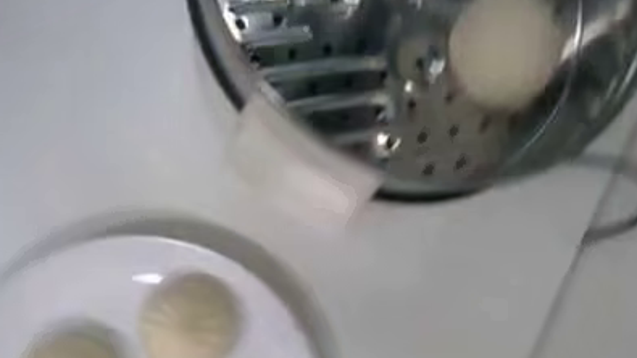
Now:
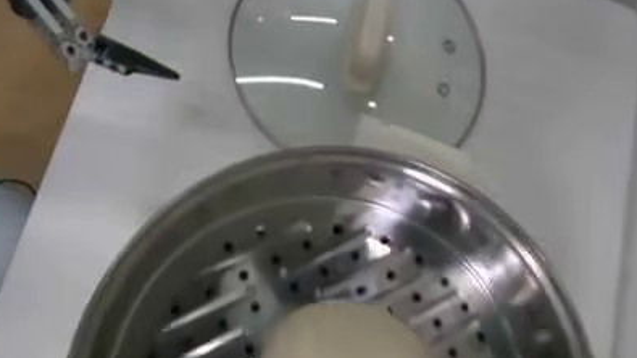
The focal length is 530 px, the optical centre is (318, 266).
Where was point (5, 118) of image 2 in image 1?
out of view
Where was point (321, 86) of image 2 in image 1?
out of view
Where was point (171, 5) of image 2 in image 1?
out of view
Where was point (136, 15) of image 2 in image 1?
out of view
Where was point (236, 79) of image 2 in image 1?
out of view
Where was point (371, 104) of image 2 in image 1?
out of view
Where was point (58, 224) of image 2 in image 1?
out of view
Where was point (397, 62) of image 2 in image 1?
out of view
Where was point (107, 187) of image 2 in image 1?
out of view
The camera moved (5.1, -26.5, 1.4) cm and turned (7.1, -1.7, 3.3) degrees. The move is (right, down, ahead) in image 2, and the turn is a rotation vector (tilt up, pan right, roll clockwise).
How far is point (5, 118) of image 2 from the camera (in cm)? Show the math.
In image 1: out of view, so can't triangulate
Depth by eye ≈ 121.1 cm
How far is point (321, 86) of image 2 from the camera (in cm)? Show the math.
In image 1: out of view, so can't triangulate
Depth by eye ≈ 53.5 cm
